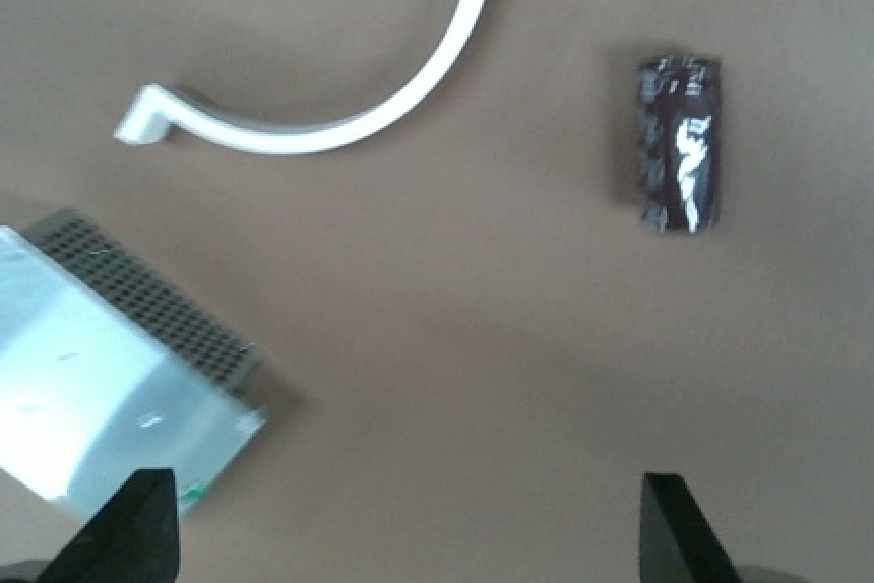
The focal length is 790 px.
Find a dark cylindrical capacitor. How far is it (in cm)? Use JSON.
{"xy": [679, 92], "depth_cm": 28.0}
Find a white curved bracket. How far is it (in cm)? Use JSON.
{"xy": [159, 106], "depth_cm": 29.8}
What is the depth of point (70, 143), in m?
0.330
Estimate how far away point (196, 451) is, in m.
0.327
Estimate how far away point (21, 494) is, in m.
0.392
